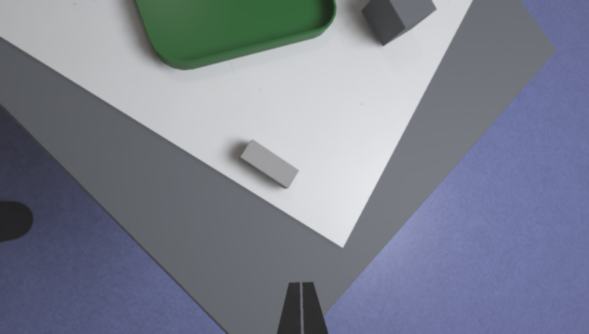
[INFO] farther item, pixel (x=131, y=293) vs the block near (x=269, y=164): Pixel (x=131, y=293)
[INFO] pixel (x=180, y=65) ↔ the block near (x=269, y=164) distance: 12.6 centimetres
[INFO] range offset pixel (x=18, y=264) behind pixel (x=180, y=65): 49.6 centimetres
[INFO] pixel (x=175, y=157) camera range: 34.7 centimetres
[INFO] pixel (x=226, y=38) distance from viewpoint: 36.6 centimetres
